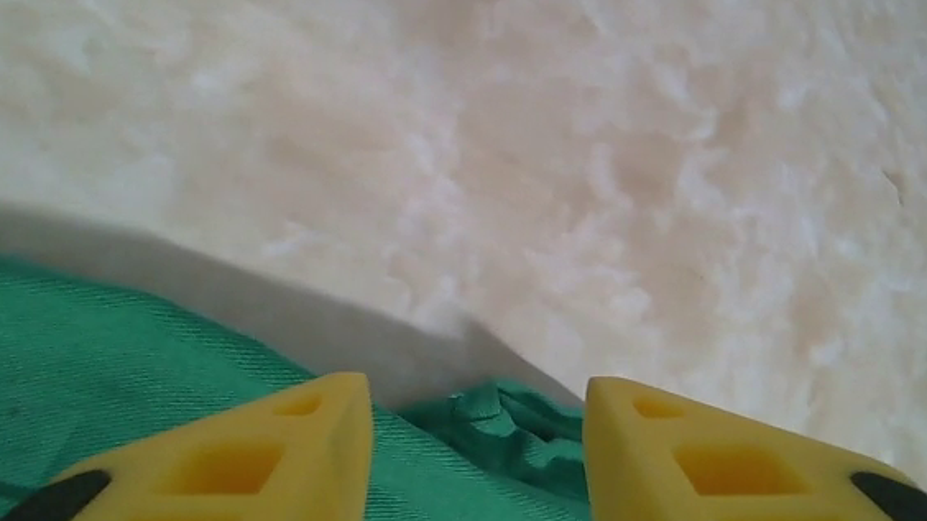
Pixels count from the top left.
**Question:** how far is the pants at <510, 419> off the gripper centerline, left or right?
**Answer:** right by 1.2 cm

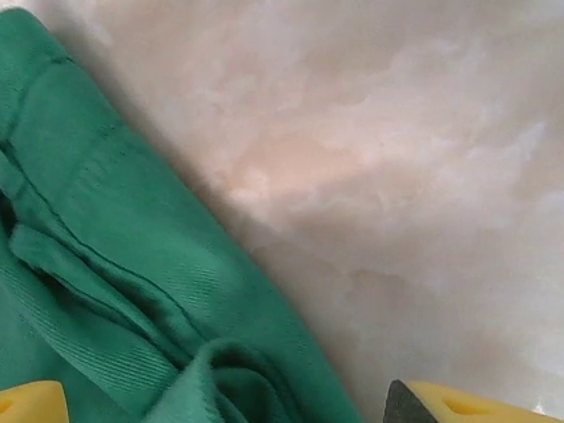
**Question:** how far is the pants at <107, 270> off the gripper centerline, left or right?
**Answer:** left by 4.7 cm

